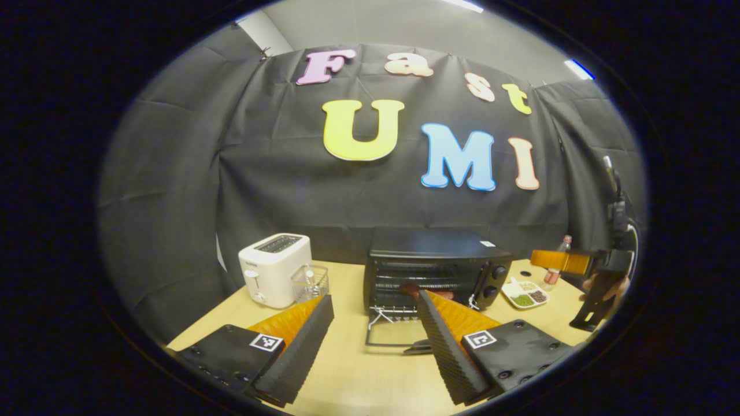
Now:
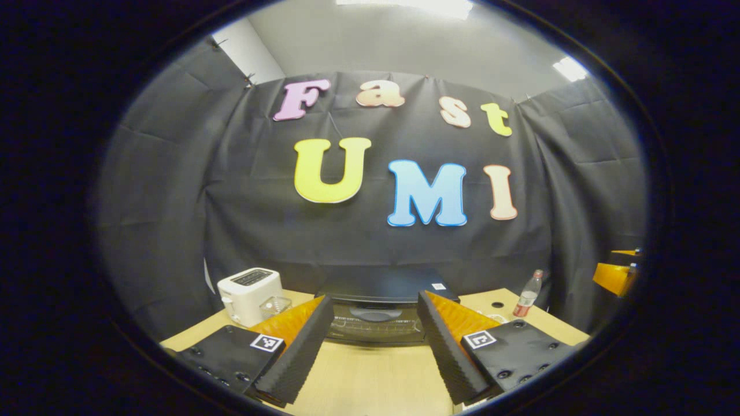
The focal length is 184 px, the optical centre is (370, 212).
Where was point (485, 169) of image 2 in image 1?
[510, 140]
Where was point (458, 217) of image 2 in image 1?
[488, 182]
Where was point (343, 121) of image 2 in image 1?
[372, 85]
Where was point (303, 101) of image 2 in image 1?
[328, 68]
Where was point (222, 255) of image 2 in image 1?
[238, 223]
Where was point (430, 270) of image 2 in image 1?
[469, 231]
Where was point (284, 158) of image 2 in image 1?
[310, 119]
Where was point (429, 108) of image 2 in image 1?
[456, 81]
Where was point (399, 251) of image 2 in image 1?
[433, 214]
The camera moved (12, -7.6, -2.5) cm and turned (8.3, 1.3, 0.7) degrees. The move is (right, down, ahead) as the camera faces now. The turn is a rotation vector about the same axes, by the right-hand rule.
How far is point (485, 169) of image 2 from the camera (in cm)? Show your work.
In image 1: (510, 140)
Lens distortion: too large to triangulate
Estimated depth ≈ 77.4 cm
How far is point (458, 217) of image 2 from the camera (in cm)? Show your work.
In image 1: (488, 182)
Lens distortion: too large to triangulate
Estimated depth ≈ 75.5 cm
